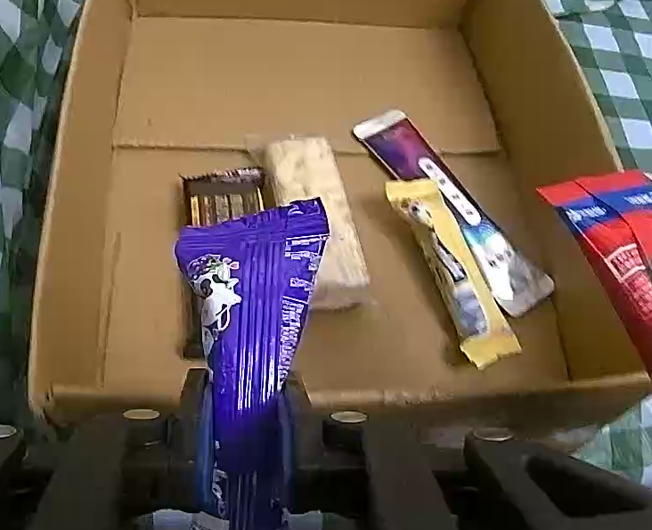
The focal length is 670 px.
what depth is the spot at pixel (116, 328) at
Answer in millimetres. Answer in a sentence. Its depth is about 335 mm.
Guess how far the dark chocolate bar at (215, 194) is from the lens. Answer in millimetres. Tell me briefly. Depth: 371 mm.
Which is nearest the camera out of the open cardboard box at (79, 127) and the yellow bar at (454, 289)? Answer in a sentence. Pretty sure it's the open cardboard box.
How far does the camera sit from the spot at pixel (224, 196) (millimetres)? Answer in a sentence. The camera is 372 mm from the spot at pixel (224, 196).
depth from camera for the purple snack packet at (252, 307)
Answer in millimetres. Tell me briefly. 142 mm from the camera.
depth of the spot at pixel (518, 398)
Answer in millimetres. Tell me briefly. Maybe 251 mm.
